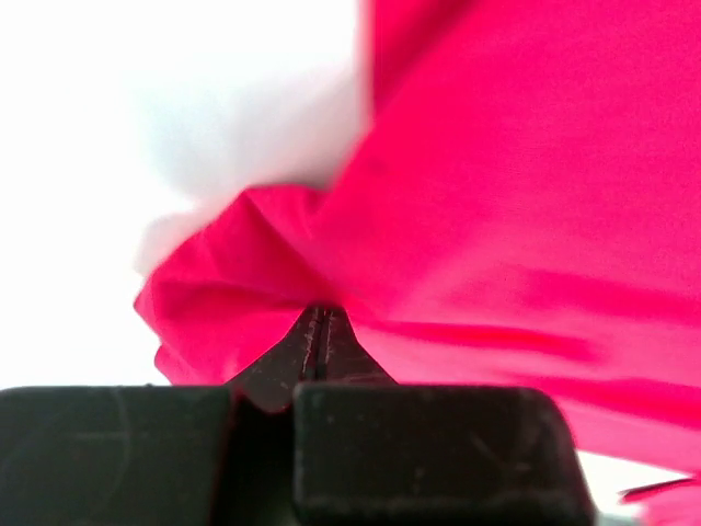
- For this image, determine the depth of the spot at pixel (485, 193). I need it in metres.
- 0.116 metres
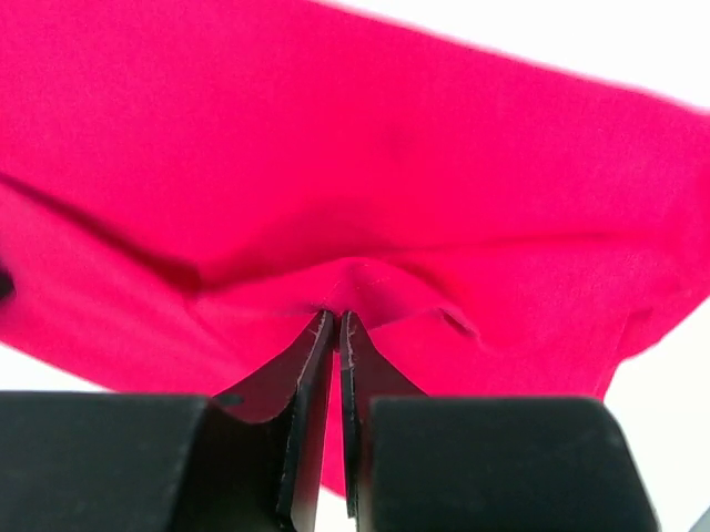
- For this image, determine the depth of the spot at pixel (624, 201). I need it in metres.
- 0.190 metres
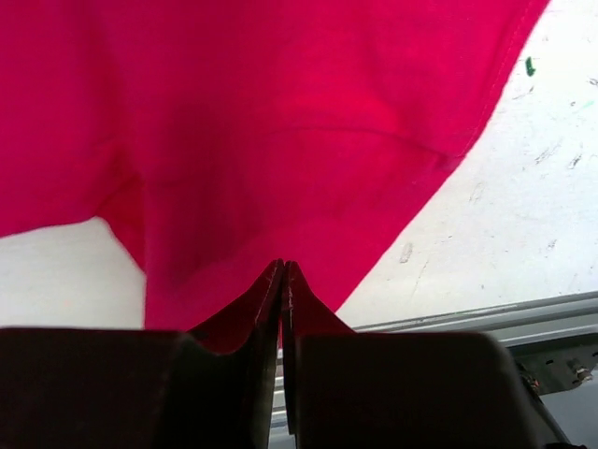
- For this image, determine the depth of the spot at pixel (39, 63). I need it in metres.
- 0.118 metres
